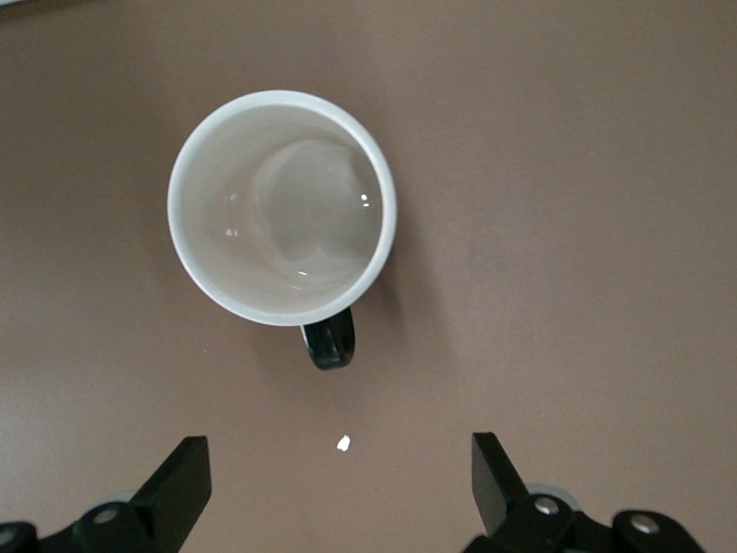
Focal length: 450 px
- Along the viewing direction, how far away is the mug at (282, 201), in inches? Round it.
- About 11 inches
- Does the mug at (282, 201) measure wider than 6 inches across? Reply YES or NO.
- NO
